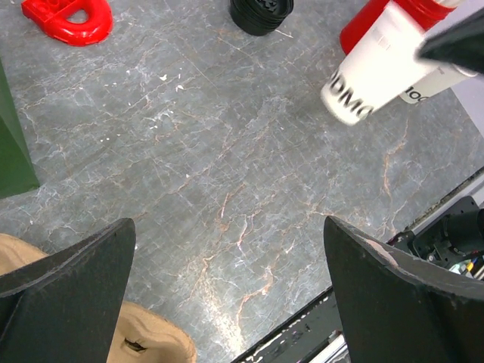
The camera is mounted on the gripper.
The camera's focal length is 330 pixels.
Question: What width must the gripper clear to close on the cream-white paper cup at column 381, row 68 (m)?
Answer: around 0.069 m

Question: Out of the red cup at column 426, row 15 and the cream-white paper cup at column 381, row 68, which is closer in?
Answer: the cream-white paper cup

